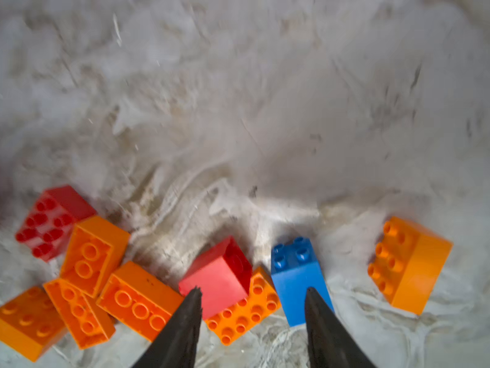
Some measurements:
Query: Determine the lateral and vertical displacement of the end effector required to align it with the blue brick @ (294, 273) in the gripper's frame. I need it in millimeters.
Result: right 28 millimetres, then down 22 millimetres
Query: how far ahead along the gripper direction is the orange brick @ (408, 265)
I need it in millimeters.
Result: approx. 27 millimetres
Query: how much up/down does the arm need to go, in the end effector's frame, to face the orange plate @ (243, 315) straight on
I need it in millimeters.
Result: down 76 millimetres
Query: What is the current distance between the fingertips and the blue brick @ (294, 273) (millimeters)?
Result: approx. 48 millimetres
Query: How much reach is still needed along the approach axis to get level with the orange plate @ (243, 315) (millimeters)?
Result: approx. 41 millimetres
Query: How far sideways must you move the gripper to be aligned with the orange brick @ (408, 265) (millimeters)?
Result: right 95 millimetres
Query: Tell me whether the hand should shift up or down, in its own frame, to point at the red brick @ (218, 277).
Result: down
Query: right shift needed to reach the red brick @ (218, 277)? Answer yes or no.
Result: no
